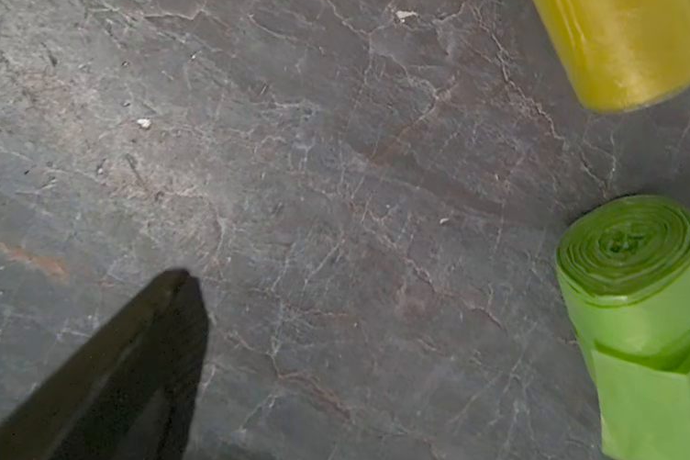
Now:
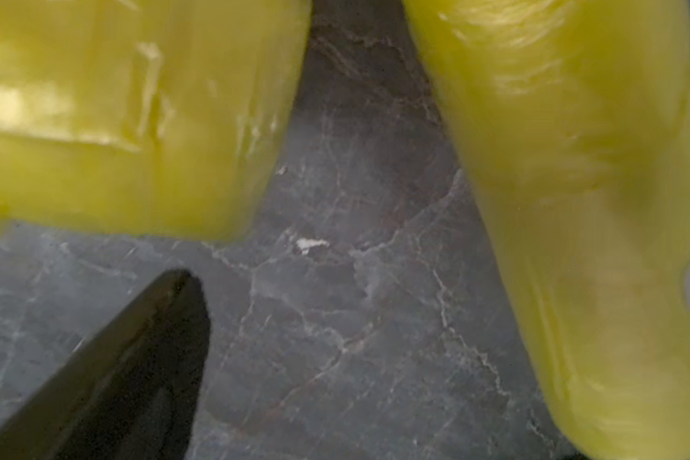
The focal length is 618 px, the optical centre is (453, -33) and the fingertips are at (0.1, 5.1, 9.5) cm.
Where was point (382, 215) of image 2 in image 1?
out of view
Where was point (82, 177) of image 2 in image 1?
out of view
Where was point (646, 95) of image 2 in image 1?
out of view
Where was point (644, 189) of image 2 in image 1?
out of view
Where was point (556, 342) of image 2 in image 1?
[567, 15]
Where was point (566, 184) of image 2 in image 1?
out of view
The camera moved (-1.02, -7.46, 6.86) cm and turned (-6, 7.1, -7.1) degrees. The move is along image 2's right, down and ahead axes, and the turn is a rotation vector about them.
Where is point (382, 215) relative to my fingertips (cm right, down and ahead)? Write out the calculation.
Match in image 1: out of view, so can't triangulate
Depth by eye ≈ 15.3 cm
Right of the camera ≈ -1.8 cm
Down from the camera ≈ 5.7 cm
Offset = (right, down, depth) − fingertips = (-1.8, 5.7, 15.3) − (0.1, 5.1, 9.5) = (-1.9, 0.6, 5.8) cm
Between the fingers? no
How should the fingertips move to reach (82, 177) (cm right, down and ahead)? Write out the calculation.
Match in image 1: out of view, so can't triangulate
Depth by eye ≈ 8.6 cm
Right of the camera ≈ -5.1 cm
Down from the camera ≈ 2.7 cm
Offset = (right, down, depth) − fingertips = (-5.1, 2.7, 8.6) − (0.1, 5.1, 9.5) = (-5.2, -2.4, -0.9) cm
Between the fingers? no
